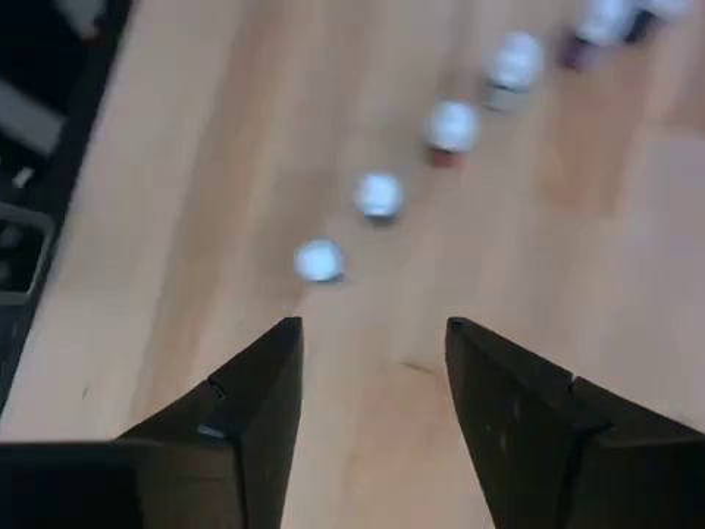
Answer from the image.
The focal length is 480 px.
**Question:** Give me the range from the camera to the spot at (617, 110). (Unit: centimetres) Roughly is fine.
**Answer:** 23 centimetres

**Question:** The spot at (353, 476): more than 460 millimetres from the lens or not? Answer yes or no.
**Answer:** no

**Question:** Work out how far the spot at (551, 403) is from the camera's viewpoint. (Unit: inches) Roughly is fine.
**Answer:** 3 inches

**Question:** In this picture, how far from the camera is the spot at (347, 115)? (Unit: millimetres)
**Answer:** 247 millimetres

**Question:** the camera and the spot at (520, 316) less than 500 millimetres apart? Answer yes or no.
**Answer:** yes

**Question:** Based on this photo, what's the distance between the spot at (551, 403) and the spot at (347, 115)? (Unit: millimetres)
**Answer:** 206 millimetres

